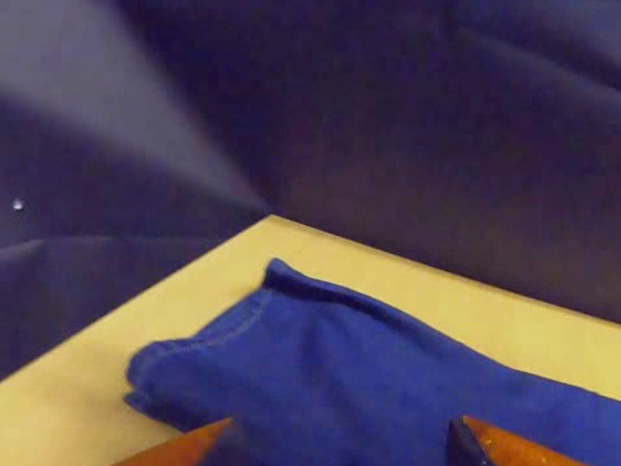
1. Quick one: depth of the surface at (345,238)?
~0.449 m
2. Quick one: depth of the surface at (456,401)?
~0.223 m
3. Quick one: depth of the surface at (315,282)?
~0.322 m
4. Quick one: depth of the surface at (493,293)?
~0.385 m
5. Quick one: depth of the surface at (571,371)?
~0.273 m
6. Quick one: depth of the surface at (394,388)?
~0.231 m
